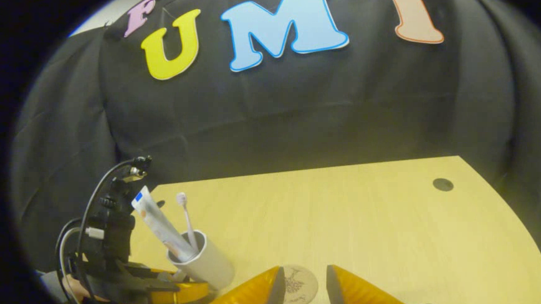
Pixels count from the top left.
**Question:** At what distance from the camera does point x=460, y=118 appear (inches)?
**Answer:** 15 in

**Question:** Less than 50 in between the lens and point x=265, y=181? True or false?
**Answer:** True

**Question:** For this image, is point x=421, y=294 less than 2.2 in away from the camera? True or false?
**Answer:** False

